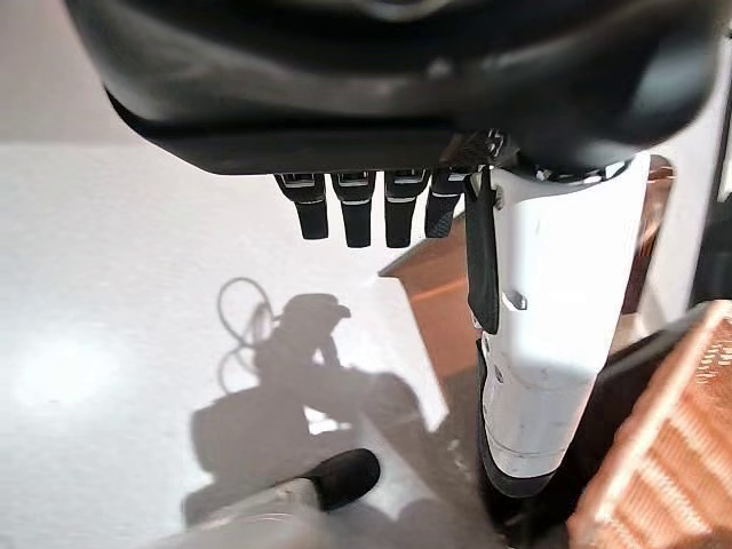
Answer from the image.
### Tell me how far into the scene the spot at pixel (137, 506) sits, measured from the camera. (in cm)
45.0 centimeters.

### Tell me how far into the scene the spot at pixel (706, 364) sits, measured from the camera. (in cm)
33.4 centimeters.

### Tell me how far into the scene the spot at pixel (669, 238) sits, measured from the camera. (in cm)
83.6 centimeters.

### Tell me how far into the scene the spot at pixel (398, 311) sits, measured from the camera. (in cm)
61.8 centimeters.

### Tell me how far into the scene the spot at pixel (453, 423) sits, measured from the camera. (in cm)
58.3 centimeters.

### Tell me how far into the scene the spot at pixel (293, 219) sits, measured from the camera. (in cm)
62.0 centimeters.

